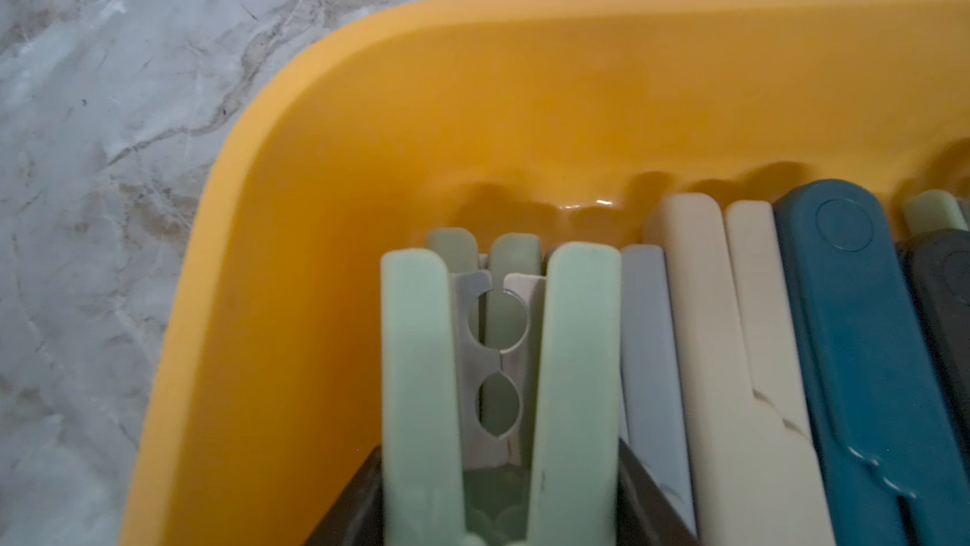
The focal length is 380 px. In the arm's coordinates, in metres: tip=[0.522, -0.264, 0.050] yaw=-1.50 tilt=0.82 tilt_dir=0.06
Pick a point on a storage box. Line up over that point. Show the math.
Storage box: pixel (482, 83)
Going straight down, the gripper lands at: (488, 443)
Offset right in the picture ~ -0.003 m
Offset up in the picture ~ 0.085 m
Picture right, in the arm's axes = (cos(yaw), sin(yaw)) = (cos(-1.50), sin(-1.50)) = (0.071, -0.997)
Picture up, in the arm's axes = (-sin(yaw), cos(yaw)) = (0.997, 0.071)
Move = offset right * picture right + offset up * picture up = -0.003 * (0.071, -0.997) + 0.085 * (0.997, 0.071) = (0.085, 0.009) m
Target = tip + move = (0.522, -0.264) + (0.085, 0.009) = (0.607, -0.255) m
Distance to move = sqrt(0.085**2 + 0.009**2) = 0.085 m
Lined up before the move (within 0.02 m)? 0.085 >= 0.02, so no
